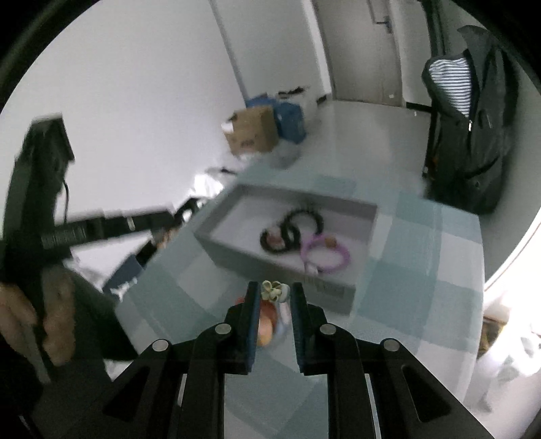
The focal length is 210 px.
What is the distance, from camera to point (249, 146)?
3.603 ft

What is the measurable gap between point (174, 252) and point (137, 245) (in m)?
0.837

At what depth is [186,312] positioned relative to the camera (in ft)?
0.735

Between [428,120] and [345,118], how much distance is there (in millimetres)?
862

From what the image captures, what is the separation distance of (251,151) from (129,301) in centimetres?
104.3

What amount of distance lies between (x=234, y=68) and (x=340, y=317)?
4.814 ft

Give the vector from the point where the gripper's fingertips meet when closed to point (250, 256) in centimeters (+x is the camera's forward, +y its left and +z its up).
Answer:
(5.7, 2.4, 1.7)

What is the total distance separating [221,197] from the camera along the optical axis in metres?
0.368

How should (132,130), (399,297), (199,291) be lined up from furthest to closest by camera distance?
(132,130) > (199,291) > (399,297)

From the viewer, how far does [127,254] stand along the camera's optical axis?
880 millimetres

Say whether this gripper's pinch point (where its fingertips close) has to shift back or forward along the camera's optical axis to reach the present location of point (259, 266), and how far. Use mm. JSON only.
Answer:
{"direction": "forward", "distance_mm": 65}

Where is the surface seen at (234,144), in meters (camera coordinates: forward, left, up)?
(1.115, 0.245, 0.523)

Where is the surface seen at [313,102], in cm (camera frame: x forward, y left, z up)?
(133.7, -27.9, 100.4)

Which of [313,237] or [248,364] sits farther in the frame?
[313,237]

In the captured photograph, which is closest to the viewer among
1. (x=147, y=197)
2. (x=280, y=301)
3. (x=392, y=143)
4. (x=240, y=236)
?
(x=280, y=301)

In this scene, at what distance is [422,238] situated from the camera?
0.707ft

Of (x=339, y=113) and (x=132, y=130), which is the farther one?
(x=339, y=113)

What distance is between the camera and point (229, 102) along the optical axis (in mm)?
1079

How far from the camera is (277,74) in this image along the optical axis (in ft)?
4.366

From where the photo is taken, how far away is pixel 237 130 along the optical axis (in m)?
1.038

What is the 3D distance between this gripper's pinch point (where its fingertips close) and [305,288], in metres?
0.058

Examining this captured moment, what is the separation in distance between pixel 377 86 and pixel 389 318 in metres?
2.448

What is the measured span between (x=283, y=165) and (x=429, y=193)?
807 mm

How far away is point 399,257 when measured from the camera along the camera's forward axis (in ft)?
0.689

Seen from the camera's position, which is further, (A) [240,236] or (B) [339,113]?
(B) [339,113]

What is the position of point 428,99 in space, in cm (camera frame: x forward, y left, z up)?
(137.6, -156.8, 140.1)

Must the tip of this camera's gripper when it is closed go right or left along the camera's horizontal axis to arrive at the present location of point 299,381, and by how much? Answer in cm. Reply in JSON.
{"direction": "right", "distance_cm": 1.9}
